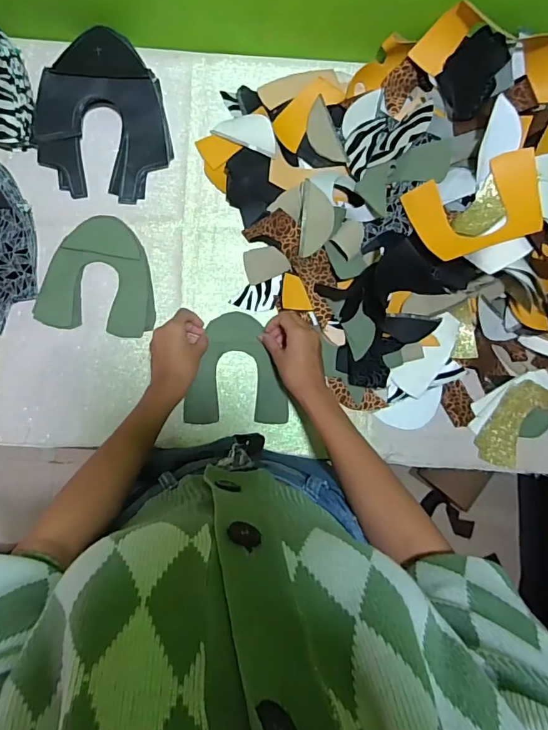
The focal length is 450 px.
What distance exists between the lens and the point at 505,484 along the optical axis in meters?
1.459

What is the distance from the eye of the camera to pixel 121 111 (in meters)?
0.599

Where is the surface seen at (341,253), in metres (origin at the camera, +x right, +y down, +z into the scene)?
(0.093, -0.161, 0.631)

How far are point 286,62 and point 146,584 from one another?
0.708 metres

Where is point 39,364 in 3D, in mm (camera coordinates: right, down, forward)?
(-335, -3, 618)

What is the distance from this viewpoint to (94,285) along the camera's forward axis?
62.3 cm

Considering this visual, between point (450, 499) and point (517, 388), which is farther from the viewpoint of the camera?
point (450, 499)

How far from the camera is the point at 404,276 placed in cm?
60.6

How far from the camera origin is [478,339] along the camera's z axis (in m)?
0.674

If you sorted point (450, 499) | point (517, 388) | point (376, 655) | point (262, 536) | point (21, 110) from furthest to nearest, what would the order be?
point (450, 499) → point (517, 388) → point (21, 110) → point (262, 536) → point (376, 655)

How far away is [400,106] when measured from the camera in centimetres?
63.8

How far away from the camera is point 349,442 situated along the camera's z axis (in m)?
0.523

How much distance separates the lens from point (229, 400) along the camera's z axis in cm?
65.2

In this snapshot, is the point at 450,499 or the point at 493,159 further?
the point at 450,499

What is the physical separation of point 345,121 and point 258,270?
0.256 metres

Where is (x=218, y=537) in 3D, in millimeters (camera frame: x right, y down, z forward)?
(-36, 104, 291)

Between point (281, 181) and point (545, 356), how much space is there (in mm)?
454

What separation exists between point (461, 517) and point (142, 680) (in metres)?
1.433

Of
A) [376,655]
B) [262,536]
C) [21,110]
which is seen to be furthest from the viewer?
[21,110]

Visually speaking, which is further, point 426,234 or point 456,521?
point 456,521

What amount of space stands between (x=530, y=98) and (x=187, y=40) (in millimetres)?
478

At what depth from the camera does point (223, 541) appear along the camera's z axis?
290 mm

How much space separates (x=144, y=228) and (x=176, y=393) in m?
0.264
